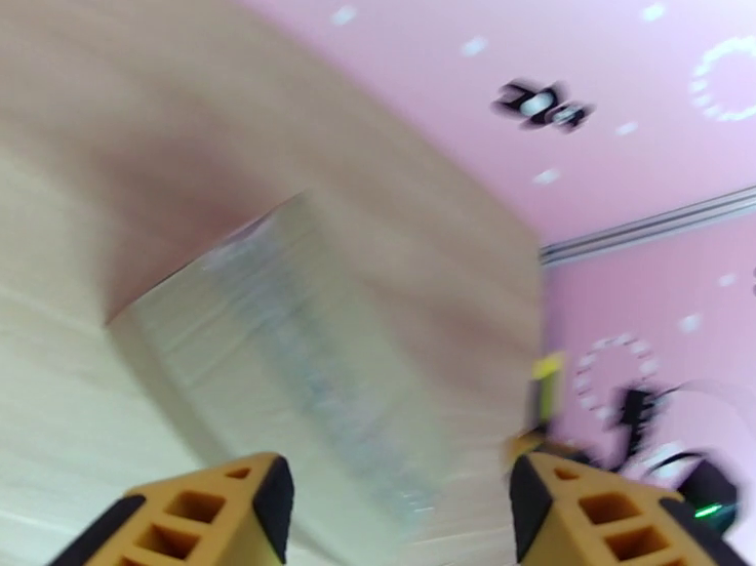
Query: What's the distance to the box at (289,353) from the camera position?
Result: About 9.1 in.
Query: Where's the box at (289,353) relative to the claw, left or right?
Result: The box at (289,353)? left.
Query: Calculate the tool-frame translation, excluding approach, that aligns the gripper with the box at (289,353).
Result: Go 2.5 in to the left and 2.7 in down.
